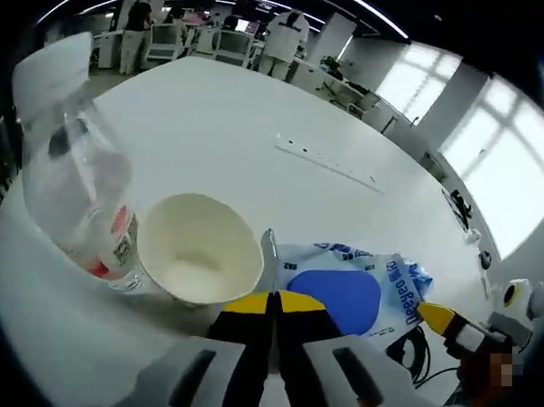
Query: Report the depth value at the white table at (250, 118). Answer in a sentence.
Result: The white table at (250, 118) has a depth from the camera of 38.8cm.
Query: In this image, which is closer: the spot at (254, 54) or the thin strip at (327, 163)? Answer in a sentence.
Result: From the camera's viewpoint, the closer of the spot at (254, 54) and the thin strip at (327, 163) is the thin strip at (327, 163).
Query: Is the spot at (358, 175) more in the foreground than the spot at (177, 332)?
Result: No
